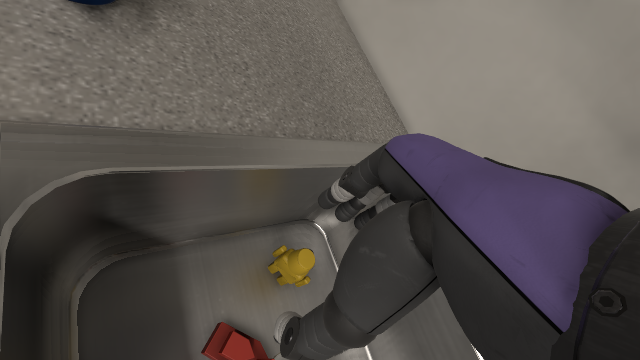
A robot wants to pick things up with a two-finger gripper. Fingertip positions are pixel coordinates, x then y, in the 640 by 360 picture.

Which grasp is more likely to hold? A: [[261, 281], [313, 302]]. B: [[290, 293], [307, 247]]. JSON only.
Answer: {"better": "B", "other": "misses"}

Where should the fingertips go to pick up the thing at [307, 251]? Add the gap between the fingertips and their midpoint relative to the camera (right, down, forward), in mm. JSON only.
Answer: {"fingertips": [[285, 290], [304, 244]], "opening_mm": 70, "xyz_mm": [-34, 117, 361]}

